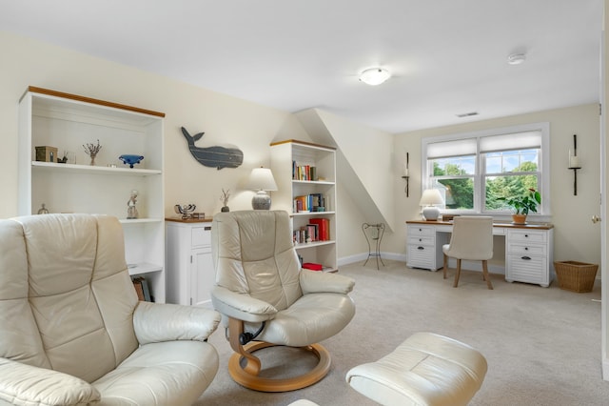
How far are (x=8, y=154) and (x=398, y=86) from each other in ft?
11.7

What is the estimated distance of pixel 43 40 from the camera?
2.61m

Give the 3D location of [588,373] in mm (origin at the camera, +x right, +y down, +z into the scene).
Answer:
(1748, 1046, 2045)

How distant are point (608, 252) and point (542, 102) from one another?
9.97 ft

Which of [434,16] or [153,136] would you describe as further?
[153,136]

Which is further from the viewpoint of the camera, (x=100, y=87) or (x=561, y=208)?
(x=561, y=208)

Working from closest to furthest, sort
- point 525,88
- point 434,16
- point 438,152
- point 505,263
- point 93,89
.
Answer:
1. point 434,16
2. point 93,89
3. point 525,88
4. point 505,263
5. point 438,152

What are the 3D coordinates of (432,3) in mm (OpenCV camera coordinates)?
(827, -1288, 2146)

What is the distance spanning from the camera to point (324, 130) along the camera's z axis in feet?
15.5

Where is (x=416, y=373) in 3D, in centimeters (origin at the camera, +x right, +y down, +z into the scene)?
(45, 68, 134)

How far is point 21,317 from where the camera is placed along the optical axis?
4.26 feet

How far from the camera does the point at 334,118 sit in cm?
479

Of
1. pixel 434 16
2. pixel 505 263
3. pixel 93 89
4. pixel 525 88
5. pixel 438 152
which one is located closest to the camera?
pixel 434 16

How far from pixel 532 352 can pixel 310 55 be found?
2851mm

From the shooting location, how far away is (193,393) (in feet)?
4.04

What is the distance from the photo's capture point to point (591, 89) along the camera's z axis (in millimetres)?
3707

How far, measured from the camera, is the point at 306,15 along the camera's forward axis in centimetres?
229

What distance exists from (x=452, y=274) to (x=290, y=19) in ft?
13.0

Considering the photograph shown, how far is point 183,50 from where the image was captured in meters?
2.77

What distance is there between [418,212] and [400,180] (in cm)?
66

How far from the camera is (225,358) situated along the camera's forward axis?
2252 mm

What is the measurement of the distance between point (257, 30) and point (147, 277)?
2.32 metres

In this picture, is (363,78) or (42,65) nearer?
(42,65)
